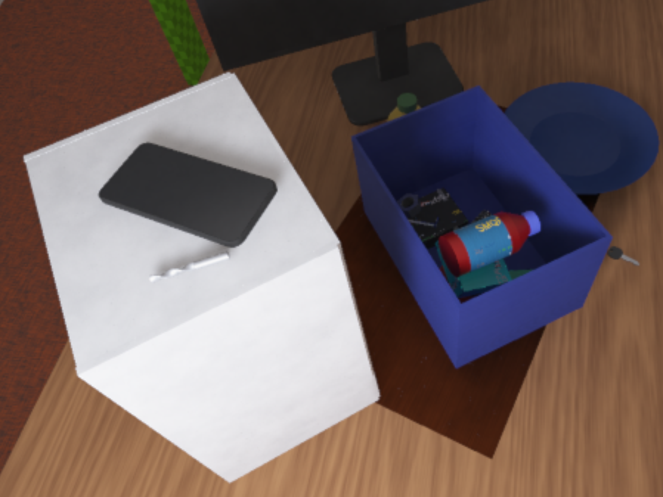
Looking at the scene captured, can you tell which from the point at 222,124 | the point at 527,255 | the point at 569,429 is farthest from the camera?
the point at 527,255

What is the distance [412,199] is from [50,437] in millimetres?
598

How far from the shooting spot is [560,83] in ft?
3.247

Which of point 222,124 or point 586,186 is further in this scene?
point 586,186

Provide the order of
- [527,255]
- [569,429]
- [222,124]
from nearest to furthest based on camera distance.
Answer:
[222,124] < [569,429] < [527,255]

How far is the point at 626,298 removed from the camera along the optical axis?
0.773 m

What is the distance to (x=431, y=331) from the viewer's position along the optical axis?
2.606 feet

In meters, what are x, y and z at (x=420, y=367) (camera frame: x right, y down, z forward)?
(0.119, 0.161, 0.767)

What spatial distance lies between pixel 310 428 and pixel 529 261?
39.1 cm

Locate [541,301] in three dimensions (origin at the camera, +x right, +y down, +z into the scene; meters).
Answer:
(0.261, 0.066, 0.699)

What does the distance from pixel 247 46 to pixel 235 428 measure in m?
0.614

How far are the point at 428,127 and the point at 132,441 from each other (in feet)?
1.935

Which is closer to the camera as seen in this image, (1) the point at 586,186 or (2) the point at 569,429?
(2) the point at 569,429

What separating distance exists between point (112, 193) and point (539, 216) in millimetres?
544

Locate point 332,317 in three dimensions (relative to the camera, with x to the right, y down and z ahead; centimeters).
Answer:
(0.2, 6.5, 53.9)

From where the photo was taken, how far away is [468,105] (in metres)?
0.825

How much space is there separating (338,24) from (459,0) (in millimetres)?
212

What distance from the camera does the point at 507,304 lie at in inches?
26.09

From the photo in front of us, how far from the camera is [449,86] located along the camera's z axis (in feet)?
3.437

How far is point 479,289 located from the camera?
0.723 meters

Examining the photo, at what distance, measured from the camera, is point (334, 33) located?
965mm

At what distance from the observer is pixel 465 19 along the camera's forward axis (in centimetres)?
116.4
